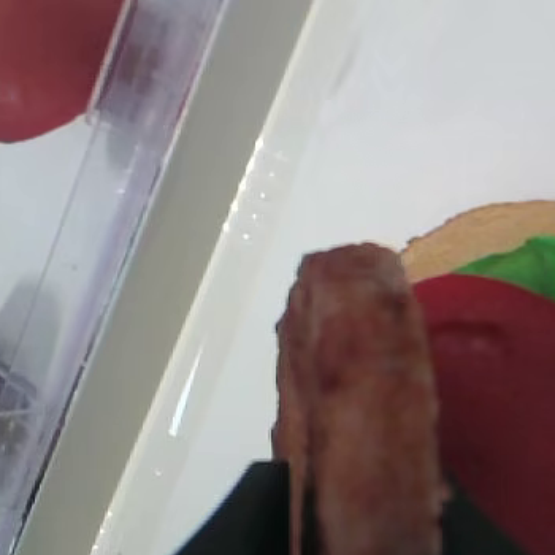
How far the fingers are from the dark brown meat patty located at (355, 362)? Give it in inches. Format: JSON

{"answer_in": 1.7}

